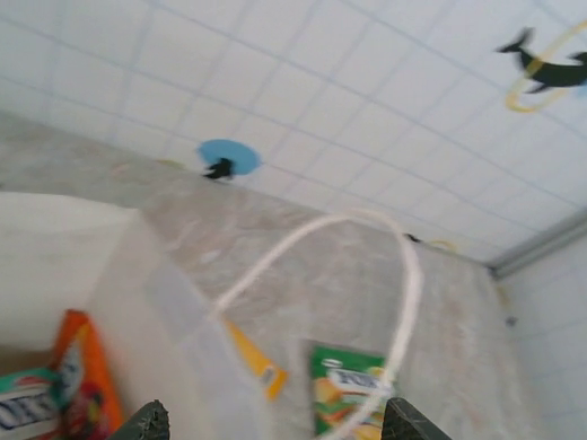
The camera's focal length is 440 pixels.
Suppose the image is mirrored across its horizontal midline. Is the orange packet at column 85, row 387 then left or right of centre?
left
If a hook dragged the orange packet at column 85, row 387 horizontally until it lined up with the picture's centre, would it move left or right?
right
